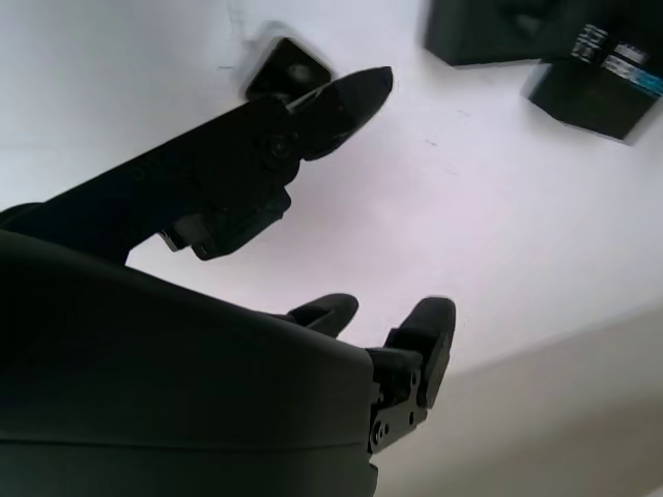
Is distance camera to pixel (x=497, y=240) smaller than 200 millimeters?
No.
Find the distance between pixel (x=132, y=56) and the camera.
Somewhere near 193 millimeters.
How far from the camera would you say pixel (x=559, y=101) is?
Pixel (x=559, y=101) sits about 272 millimeters away.
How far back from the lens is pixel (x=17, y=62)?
Around 183 millimeters.
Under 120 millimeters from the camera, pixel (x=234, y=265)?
No.
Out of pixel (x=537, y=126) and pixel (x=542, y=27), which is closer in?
Pixel (x=542, y=27) is nearer.
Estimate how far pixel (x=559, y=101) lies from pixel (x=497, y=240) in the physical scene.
128 millimeters or so.
